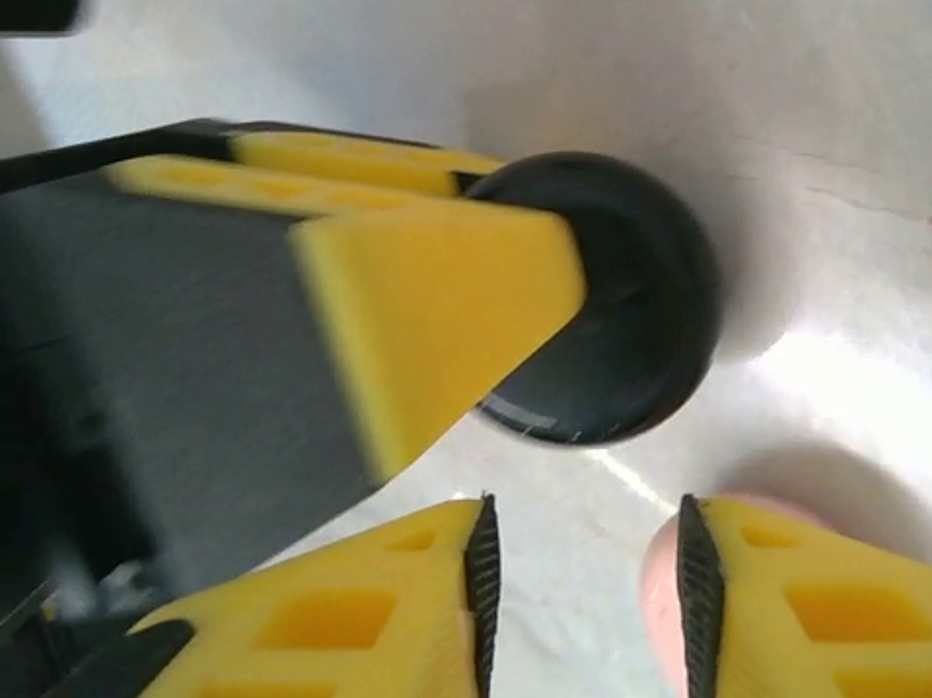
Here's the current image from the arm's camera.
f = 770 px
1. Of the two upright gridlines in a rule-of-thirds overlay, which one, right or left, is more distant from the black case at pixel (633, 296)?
left
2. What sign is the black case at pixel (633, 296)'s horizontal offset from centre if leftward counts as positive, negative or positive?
negative
